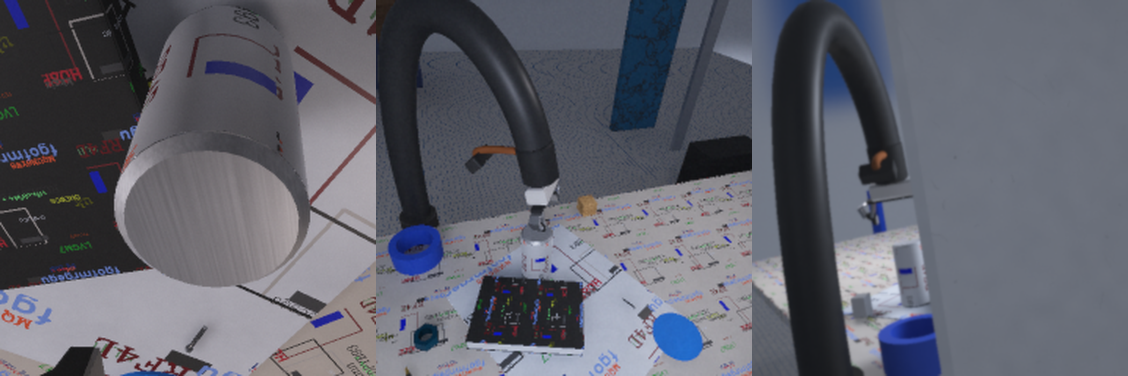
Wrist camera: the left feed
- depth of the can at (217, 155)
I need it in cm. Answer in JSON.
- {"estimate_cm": 15.5}
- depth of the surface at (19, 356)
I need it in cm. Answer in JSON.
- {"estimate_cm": 43.5}
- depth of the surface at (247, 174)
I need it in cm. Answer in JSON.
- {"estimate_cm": 15.8}
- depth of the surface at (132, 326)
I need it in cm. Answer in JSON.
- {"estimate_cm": 39.5}
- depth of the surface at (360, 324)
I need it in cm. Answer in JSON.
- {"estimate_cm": 37.3}
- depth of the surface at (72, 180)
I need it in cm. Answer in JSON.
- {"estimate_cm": 28.8}
